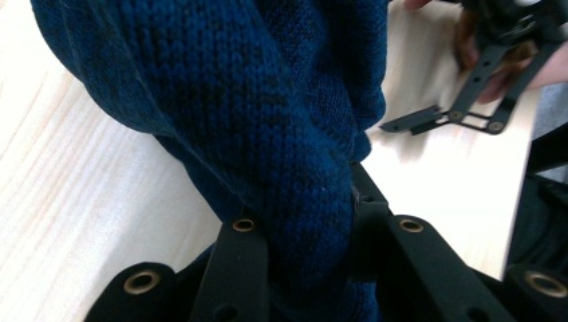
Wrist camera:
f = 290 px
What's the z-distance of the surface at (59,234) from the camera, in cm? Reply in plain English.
Around 17.7 centimetres.
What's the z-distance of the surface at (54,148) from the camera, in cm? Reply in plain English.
Around 18.4 centimetres.
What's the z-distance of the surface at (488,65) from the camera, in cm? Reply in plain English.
Around 17.2 centimetres.
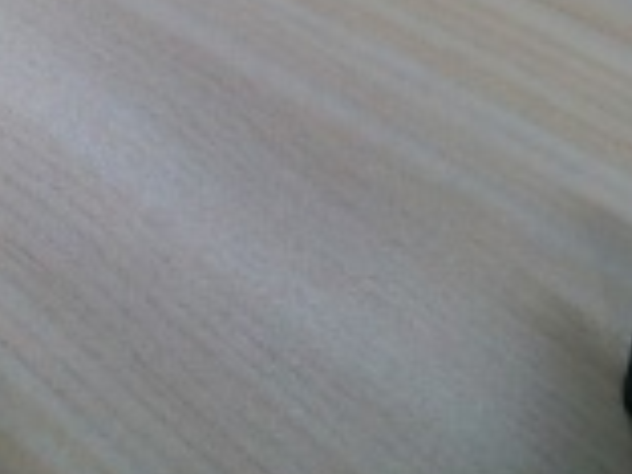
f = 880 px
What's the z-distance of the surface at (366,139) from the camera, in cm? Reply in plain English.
Around 12.0 centimetres.
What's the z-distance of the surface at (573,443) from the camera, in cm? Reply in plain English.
Around 11.0 centimetres.
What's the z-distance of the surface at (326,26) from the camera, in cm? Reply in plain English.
Around 12.6 centimetres.
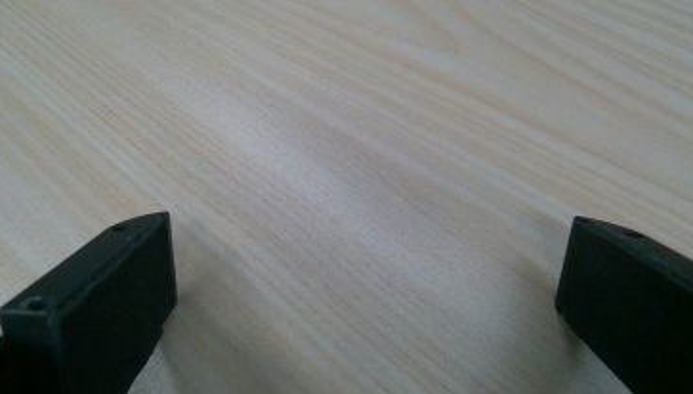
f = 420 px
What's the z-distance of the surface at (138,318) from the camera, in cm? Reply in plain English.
Around 6.6 centimetres.
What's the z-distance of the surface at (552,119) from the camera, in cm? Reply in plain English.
Around 13.1 centimetres.
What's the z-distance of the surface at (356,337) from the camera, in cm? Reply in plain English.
Around 9.9 centimetres.
